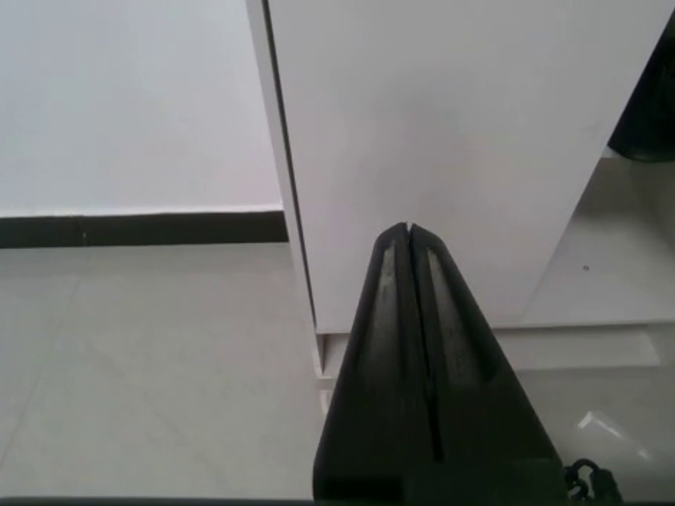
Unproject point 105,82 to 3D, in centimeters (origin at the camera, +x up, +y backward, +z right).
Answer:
(18.2, -51.6, -24.8)

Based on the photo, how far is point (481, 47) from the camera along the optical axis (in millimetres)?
249

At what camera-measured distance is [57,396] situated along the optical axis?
57.3cm

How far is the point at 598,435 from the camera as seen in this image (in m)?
0.522

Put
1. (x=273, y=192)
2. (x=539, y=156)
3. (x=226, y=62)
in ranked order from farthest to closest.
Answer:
(x=273, y=192) → (x=226, y=62) → (x=539, y=156)

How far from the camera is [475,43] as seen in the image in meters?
0.247

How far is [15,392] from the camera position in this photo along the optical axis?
579 millimetres

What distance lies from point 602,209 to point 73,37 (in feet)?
1.993

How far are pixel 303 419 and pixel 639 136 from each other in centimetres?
44.3

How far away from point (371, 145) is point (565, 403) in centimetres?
43.4

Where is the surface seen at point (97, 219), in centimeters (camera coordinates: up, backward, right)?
(4.5, -64.8, -32.1)

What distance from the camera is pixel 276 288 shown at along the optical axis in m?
0.642

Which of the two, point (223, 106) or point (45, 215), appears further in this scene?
point (45, 215)

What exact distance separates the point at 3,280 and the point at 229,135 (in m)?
0.388

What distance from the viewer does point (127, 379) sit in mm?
580

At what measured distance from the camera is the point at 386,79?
0.264 meters

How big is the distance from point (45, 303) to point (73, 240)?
9.2 cm

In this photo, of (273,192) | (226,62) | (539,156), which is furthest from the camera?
(273,192)

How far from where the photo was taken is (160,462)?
20.66 inches

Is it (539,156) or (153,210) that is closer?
(539,156)

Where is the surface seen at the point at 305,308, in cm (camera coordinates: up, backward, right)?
(-5.1, -43.9, -3.0)

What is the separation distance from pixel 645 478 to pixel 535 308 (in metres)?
0.238

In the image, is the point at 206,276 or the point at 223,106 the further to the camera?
the point at 206,276
